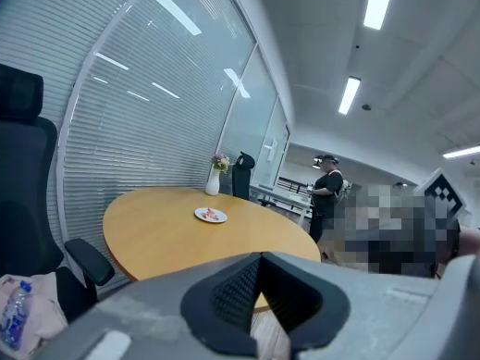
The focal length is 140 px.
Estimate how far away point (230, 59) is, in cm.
97.7
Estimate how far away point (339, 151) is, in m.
3.39
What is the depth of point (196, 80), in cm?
79.6
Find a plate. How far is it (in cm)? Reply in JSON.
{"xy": [199, 215], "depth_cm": 57.0}
